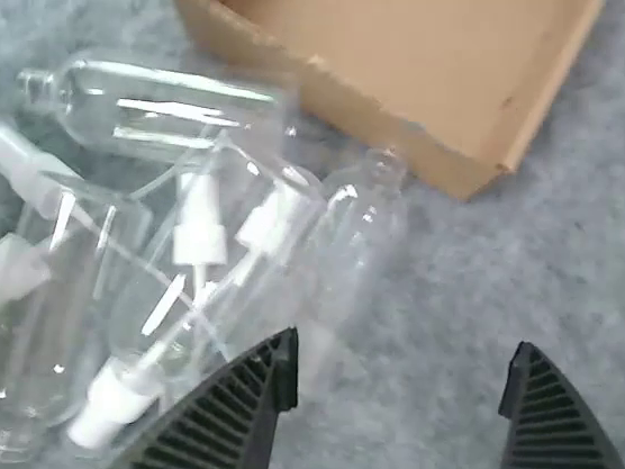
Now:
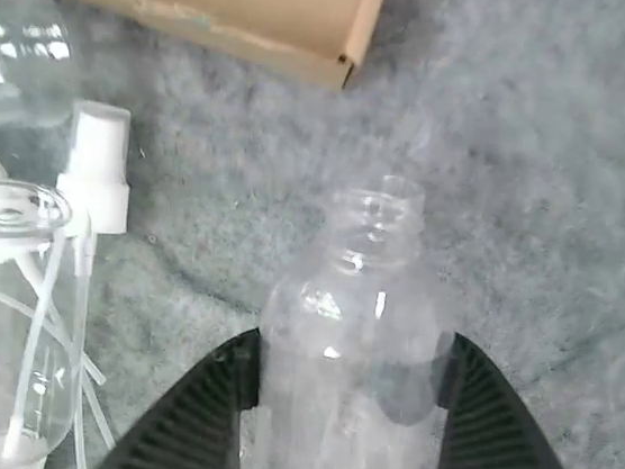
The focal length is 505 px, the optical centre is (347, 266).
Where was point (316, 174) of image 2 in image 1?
[431, 256]
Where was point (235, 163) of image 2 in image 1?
[374, 237]
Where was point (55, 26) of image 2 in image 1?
[286, 118]
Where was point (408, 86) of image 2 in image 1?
[509, 209]
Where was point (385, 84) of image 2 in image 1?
[492, 205]
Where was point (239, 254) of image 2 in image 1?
[362, 306]
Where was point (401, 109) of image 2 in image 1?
[502, 224]
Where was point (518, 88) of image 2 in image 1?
[588, 226]
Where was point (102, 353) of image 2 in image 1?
hidden
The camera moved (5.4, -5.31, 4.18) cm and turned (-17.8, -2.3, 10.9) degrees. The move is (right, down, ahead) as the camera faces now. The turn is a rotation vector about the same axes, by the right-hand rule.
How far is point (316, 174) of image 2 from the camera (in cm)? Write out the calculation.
Same point in image 1: (431, 256)
Lens distortion: small
With the camera's turn undone = (431, 256) rotated by (17.8, 2.3, -10.9) degrees = (439, 74)
Parallax in x = 439 - 316 = 123 px
Pixels from centre = 439 - 347 = 92 px
Depth = (focal length × move right - pixels from centre × move ahead) / parallax = (505 × 5.4 - 92 × 4.18) / 123 = (2727 - 384.56) / 123 = 2342.44 / 123 = 19.0 cm
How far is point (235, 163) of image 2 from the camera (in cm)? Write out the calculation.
Same point in image 1: (374, 237)
Lens distortion: small
With the camera's turn undone = (374, 237) rotated by (17.8, 2.3, -10.9) degrees = (375, 65)
Parallax in x = 375 - 235 = 140 px
Pixels from centre = 375 - 347 = 28 px
Depth = (focal length × move right - pixels from centre × move ahead) / parallax = (505 × 5.4 - 28 × 4.18) / 140 = (2727 - 117.04) / 140 = 2609.96 / 140 = 18.6 cm
